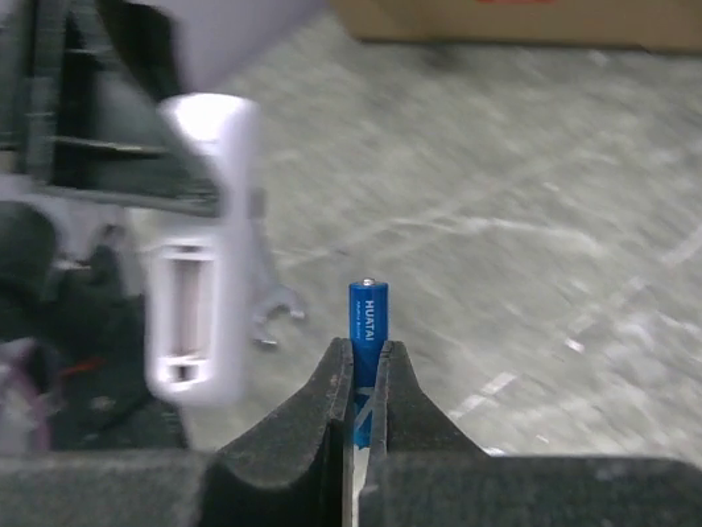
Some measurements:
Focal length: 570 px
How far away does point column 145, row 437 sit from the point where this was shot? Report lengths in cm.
43.8 centimeters

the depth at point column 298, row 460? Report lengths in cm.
7.2 centimeters

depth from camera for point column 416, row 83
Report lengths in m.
0.538 meters

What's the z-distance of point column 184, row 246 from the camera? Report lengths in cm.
26.2 centimeters

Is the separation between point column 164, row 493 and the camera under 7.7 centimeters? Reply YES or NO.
YES

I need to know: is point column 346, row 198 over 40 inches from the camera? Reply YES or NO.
NO

